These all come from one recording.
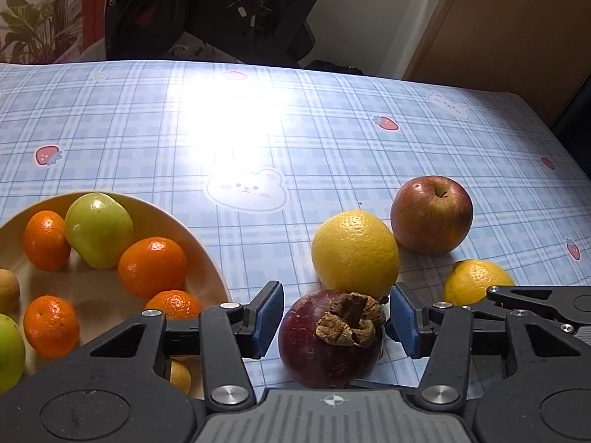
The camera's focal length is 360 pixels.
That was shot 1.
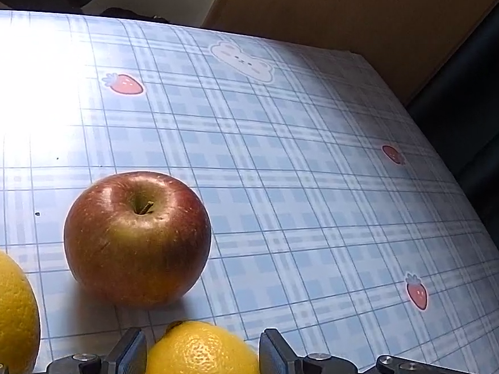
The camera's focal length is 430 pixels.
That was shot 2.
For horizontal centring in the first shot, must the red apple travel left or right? left
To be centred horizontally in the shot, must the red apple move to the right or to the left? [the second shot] right
